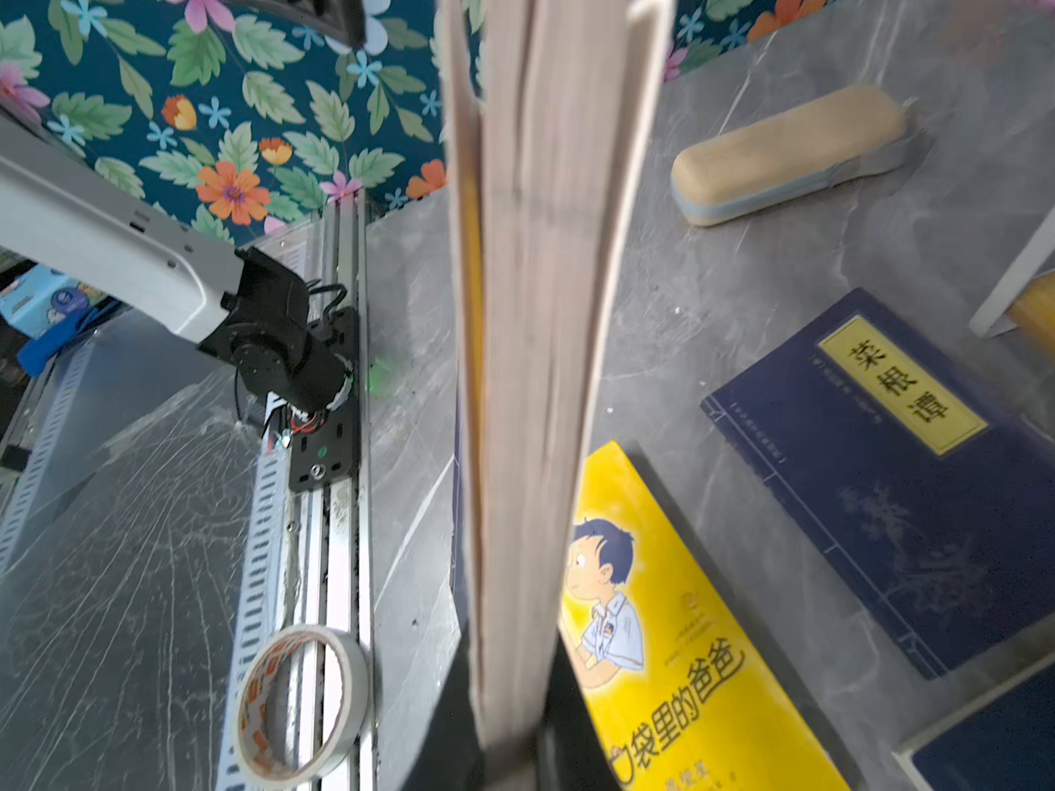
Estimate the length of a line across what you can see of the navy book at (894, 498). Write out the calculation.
Real span: about 13.2 cm
Edges: (825, 555), (1005, 407)
Span in the image = sqrt((1005 - 825)^2 + (555 - 407)^2) = 233 px
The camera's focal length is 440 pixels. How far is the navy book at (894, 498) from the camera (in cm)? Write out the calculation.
Distance from the camera = focal length * real span / span in the image = 440 * 13.2 / 233 = 24.9 cm
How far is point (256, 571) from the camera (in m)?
0.399
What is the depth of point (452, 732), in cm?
6.3
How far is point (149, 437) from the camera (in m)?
0.532
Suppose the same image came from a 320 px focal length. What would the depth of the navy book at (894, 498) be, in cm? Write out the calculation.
Distance from the camera = focal length * real span / span in the image = 320 * 13.2 / 233 = 18.1 cm
